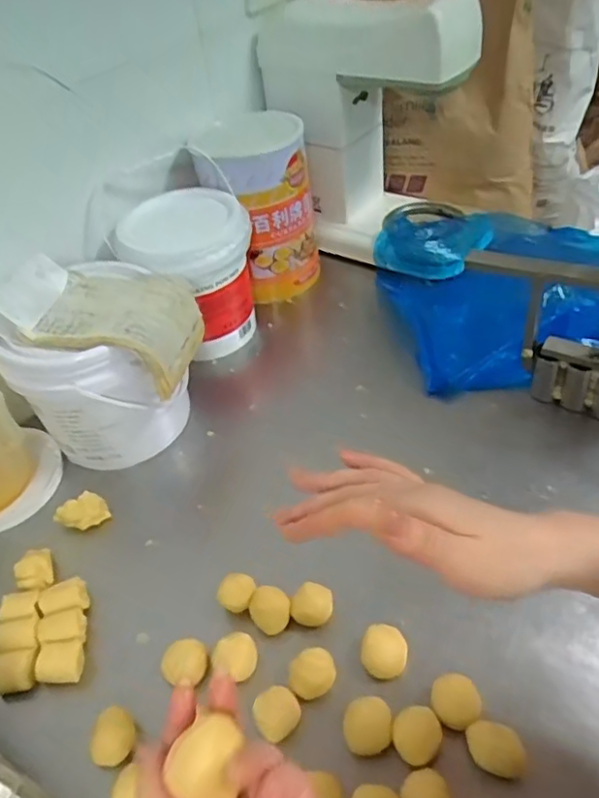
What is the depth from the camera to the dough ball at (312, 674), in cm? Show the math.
Edges: (312, 647), (312, 701)
True size across the view ≈ 5.0 cm
Size in pixels = 701 − 647 = 54 px
Focal length ≈ 600 px
Distance from the camera = focal length × true size / size in pixels = 600 × 5.0 / 54 = 55.6 cm
